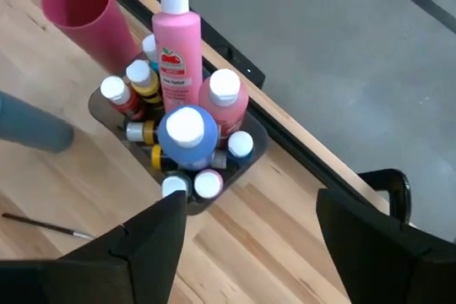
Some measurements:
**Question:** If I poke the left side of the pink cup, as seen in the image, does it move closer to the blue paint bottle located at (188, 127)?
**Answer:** Yes.

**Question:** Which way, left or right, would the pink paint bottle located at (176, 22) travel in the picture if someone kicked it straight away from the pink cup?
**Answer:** Right.

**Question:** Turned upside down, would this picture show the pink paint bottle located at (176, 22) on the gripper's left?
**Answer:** No.

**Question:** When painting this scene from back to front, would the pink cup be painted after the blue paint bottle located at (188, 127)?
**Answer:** No.

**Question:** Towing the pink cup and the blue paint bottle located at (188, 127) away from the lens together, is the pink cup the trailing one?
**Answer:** No.

